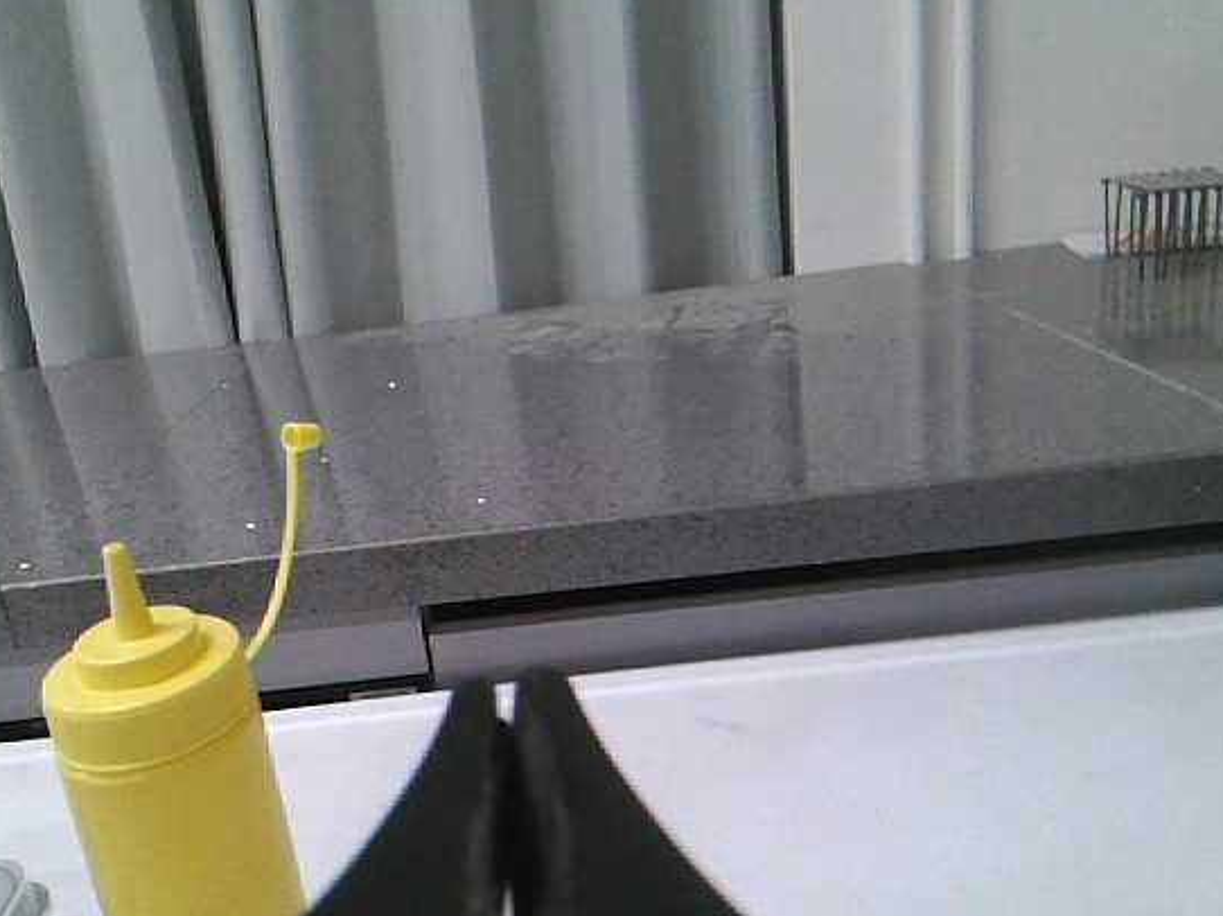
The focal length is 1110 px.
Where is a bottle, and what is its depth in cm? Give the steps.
Position in the image: (150, 702)
Edge pixels: (47, 717), (263, 725)
Apparent size = √((263 − 47)² + (725 − 717)²) = 216 px
Actual size ≈ 6.4 cm
Depth = focal length × actual size / apparent size = 1110 × 6.4 / 216 = 32.9 cm
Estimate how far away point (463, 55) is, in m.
1.106
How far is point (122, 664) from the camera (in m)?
0.333
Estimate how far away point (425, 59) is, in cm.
112.0
